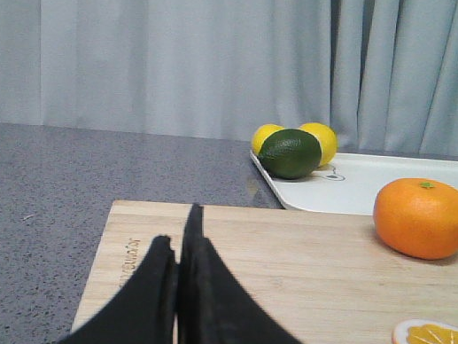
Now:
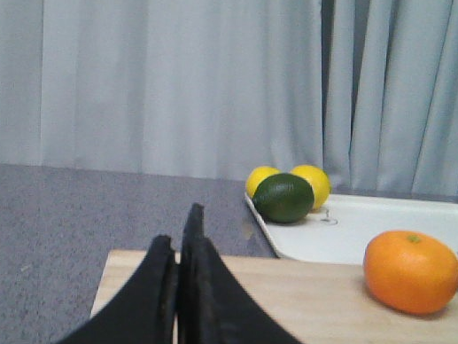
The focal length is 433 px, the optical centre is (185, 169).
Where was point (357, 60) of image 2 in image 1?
[367, 15]
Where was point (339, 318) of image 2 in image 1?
[349, 262]
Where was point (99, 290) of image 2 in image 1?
[103, 236]
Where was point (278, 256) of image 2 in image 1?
[285, 208]
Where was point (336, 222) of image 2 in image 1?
[343, 179]
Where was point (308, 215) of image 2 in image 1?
[315, 172]
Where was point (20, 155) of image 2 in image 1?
[21, 114]
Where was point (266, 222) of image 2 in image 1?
[272, 178]
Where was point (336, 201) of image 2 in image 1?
[343, 159]
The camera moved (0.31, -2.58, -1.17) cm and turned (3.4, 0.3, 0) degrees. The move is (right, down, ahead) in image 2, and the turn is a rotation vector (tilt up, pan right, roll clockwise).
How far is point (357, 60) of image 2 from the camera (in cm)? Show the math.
Same point in image 1: (367, 15)
Lens distortion: small
With the camera's turn undone = (367, 15) rotated by (-3.4, -0.3, 0) degrees = (361, 44)
Disparity in y = 44 - 60 = -16 px
Pixels from centre = 44 - 169 = -125 px
Depth = (focal length · move down - pixels from centre · move ahead) / disparity = (433 · (-2.58) - (-125) · (-1.17)) / (-16) = (-1117.14 - 146.25) / (-16) = -1263.39 / (-16) = 79.0 cm
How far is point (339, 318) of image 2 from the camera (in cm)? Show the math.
Same point in image 1: (349, 262)
Lens distortion: small
With the camera's turn undone = (349, 262) rotated by (-3.4, -0.3, 0) degrees = (349, 289)
Disparity in y = 289 - 318 = -29 px
Pixels from centre = 289 - 169 = 120 px
Depth = (focal length · move down - pixels from centre · move ahead) / disparity = (433 · (-2.58) - 120 · (-1.17)) / (-29) = (-1117.14 - (-140.4)) / (-29) = -976.74 / (-29) = 33.7 cm
